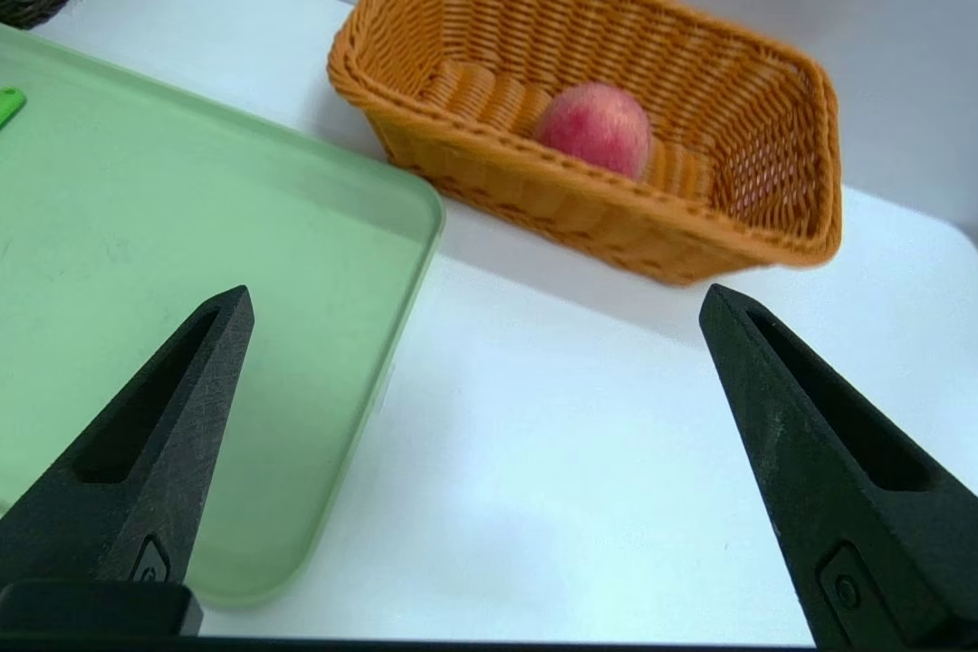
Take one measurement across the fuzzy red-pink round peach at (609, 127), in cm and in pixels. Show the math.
True span: about 6.3 cm
Endpoints: (549, 105), (649, 142)
Span in pixels = sqrt((649 - 549)^2 + (142 - 105)^2) = 107 px
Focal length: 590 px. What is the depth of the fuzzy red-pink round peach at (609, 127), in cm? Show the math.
Depth = focal length * true span / span in pixels = 590 * 6.3 / 107 = 34.7 cm
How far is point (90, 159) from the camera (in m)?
0.356
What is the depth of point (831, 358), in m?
0.381
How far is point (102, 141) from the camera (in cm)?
36.4
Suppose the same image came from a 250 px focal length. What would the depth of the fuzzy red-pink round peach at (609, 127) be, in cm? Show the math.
Depth = focal length * true span / span in pixels = 250 * 6.3 / 107 = 14.7 cm
